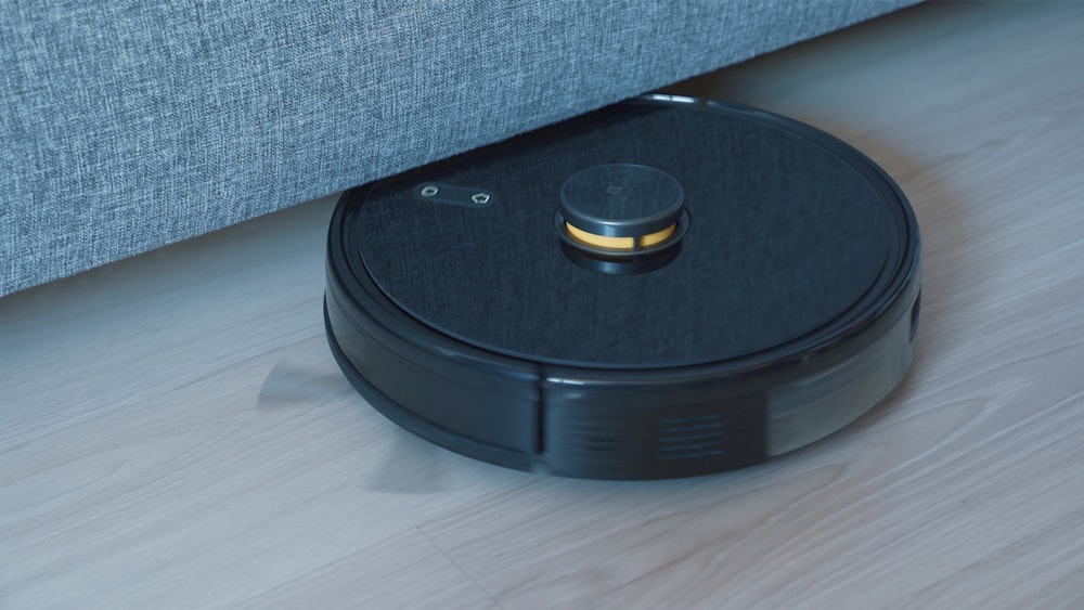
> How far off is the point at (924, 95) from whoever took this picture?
About 143.1 cm.
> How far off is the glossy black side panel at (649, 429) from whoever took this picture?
About 99.3 cm.
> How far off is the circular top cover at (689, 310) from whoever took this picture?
About 103.6 cm.
